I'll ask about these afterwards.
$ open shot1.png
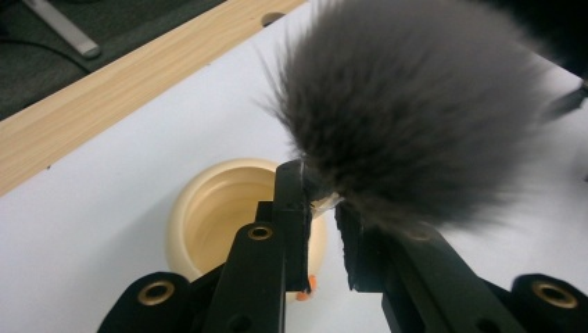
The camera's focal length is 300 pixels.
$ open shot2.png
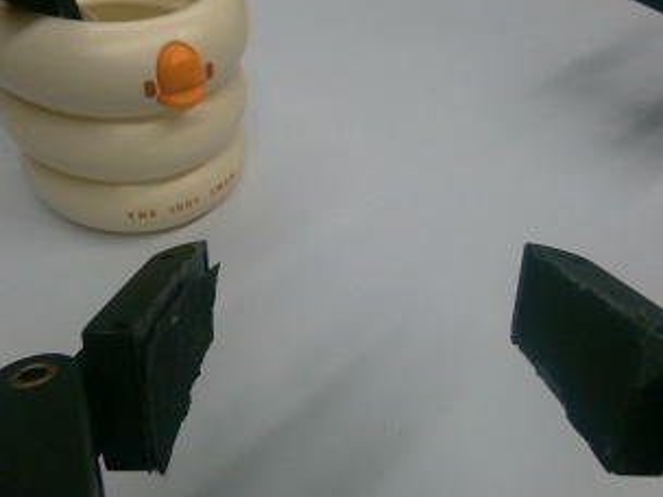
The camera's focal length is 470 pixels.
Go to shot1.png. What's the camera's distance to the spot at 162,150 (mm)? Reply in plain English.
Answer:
Relative to the camera, the spot at 162,150 sits at a depth of 305 mm.
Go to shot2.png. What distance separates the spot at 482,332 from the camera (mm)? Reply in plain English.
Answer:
Measured from the camera, the spot at 482,332 is 218 mm away.
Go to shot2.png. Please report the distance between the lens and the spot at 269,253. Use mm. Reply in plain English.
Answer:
Looking through the camera, the spot at 269,253 is about 224 mm away.
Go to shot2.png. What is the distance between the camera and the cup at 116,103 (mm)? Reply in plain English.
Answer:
The range from the camera to the cup at 116,103 is 154 mm.
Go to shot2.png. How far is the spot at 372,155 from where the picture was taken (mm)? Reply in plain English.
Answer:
The spot at 372,155 is at a depth of 281 mm.
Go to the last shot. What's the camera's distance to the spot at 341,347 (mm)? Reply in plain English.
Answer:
The depth of the spot at 341,347 is 201 mm.
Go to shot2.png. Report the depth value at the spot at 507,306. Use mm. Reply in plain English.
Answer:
The distance from the camera to the spot at 507,306 is 230 mm.
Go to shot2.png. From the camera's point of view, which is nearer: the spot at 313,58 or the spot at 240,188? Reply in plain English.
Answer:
The nearer to the camera, of the spot at 313,58 and the spot at 240,188, is the spot at 240,188.
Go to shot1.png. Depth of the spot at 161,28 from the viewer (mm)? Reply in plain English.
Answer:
The spot at 161,28 has a depth from the camera of 1348 mm.
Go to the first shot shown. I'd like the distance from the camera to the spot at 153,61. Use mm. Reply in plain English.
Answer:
The camera is separated from the spot at 153,61 by 384 mm.
